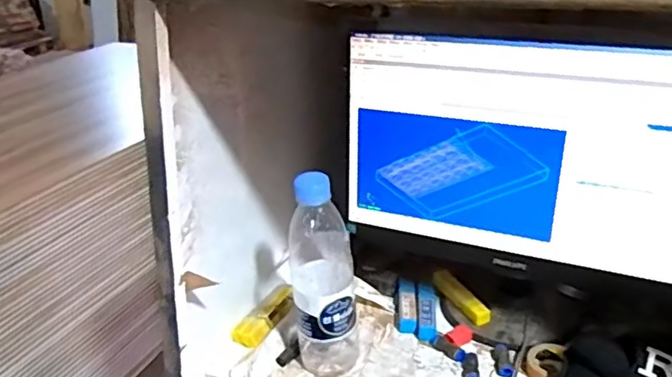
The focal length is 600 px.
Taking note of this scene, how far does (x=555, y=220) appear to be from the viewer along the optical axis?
0.645 metres

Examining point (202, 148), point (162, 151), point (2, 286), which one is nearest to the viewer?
point (162, 151)

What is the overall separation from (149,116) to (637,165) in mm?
466

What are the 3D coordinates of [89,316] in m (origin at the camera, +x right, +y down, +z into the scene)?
(-0.717, 0.374, 1.764)

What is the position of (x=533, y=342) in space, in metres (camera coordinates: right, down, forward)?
(0.216, 0.169, 0.654)

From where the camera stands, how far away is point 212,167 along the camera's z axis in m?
0.630

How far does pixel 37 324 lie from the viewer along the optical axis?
1.629 metres

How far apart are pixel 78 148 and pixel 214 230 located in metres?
1.444

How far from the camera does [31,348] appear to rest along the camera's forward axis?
5.313ft

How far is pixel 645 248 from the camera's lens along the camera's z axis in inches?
24.07

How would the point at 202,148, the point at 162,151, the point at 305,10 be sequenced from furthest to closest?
the point at 305,10 → the point at 202,148 → the point at 162,151

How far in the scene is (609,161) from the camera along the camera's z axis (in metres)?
0.608

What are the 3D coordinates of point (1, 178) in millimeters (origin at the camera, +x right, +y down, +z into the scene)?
(-977, -28, 1785)

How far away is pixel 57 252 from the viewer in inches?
65.81

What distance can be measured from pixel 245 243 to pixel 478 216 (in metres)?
0.273

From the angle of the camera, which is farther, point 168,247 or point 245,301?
point 245,301

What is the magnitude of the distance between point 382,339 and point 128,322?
1.375 metres

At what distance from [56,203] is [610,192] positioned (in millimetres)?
1479

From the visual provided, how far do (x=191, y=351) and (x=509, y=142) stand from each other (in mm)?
407

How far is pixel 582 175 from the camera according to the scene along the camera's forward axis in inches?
24.50

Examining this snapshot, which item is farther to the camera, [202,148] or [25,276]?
[25,276]

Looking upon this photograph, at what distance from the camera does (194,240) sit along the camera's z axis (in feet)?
1.998

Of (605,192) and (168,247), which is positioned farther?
(605,192)
